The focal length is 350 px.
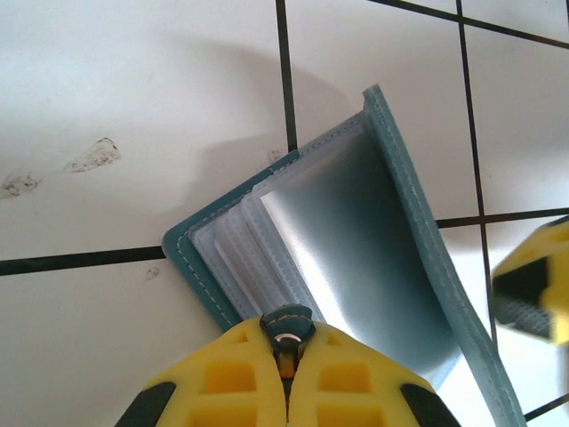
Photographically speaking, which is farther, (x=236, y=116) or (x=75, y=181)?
(x=236, y=116)

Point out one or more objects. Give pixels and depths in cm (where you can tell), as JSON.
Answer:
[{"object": "card holder", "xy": [356, 241], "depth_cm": 12.8}, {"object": "clear pocket pages", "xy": [254, 245]}]

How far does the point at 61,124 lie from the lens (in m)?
0.10

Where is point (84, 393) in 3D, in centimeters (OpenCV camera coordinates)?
(-5.5, 4.9, 9.7)

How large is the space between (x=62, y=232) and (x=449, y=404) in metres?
0.17

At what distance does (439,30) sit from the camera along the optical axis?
16.6cm

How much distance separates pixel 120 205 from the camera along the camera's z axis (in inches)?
4.08

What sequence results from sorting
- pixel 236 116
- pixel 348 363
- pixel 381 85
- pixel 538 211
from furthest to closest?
pixel 538 211
pixel 381 85
pixel 236 116
pixel 348 363

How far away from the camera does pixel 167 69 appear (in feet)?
0.37

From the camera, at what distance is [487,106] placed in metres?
0.18

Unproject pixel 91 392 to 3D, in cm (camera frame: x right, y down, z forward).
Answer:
(-5.4, 5.0, 9.7)

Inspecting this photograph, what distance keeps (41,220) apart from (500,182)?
0.20 meters

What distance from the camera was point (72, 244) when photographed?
9.8cm

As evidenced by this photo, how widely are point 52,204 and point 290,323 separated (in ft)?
0.24

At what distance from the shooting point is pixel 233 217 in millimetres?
113

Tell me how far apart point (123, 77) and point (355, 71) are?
0.09m

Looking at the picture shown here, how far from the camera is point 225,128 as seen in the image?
11.9cm
